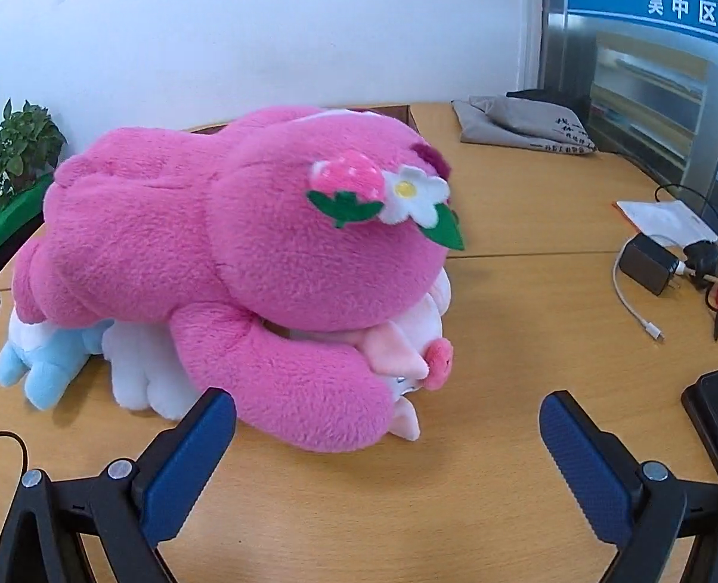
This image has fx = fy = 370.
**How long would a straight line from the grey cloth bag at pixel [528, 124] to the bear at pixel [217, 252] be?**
732 millimetres.

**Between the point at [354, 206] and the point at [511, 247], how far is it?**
333 millimetres.

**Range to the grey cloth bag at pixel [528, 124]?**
665 millimetres.

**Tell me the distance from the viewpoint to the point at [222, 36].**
835 millimetres.

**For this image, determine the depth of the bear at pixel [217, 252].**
179 millimetres.

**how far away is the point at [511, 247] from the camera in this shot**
405 millimetres.

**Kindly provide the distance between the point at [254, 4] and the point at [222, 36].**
134 millimetres.

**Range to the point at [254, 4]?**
777 millimetres.

